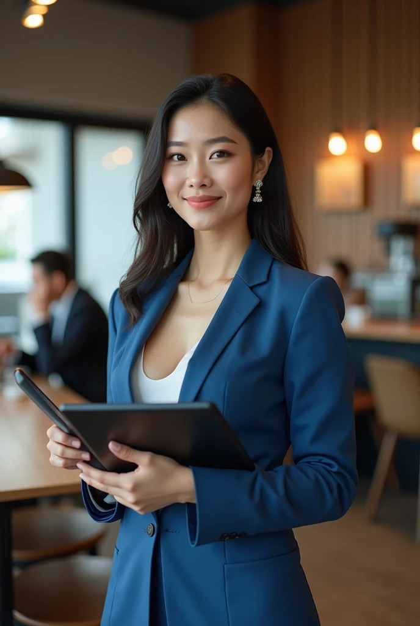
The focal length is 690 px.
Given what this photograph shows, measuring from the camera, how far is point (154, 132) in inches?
53.5

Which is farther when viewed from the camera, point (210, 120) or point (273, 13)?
point (273, 13)

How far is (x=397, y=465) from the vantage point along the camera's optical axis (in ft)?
15.2

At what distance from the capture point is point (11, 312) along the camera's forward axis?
6285 millimetres

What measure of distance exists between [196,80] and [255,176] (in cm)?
22

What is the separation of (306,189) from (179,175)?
5964 mm

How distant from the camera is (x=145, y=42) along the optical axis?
6.81 m

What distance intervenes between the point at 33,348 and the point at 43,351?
2.75 m

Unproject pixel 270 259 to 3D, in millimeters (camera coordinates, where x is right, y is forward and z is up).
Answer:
(119, 1359, 106)

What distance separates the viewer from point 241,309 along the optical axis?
1.27 meters

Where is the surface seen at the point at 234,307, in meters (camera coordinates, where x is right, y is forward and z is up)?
(0.04, 1.27, 0.01)

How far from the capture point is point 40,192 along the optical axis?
6363 mm

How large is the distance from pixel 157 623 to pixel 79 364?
2.74m

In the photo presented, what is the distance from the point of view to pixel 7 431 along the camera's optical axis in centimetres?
268

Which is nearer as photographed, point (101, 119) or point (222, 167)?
point (222, 167)

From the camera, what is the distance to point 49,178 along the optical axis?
6426mm

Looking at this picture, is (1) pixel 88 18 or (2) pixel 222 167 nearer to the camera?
(2) pixel 222 167

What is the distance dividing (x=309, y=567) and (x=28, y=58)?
16.1 feet

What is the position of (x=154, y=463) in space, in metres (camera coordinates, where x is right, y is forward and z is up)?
(-0.08, 1.05, -0.23)

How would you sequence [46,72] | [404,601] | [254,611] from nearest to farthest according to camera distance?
[254,611] → [404,601] → [46,72]

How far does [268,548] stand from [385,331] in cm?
354

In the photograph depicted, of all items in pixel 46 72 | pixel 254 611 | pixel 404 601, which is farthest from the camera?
pixel 46 72

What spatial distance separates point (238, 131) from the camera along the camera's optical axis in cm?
131
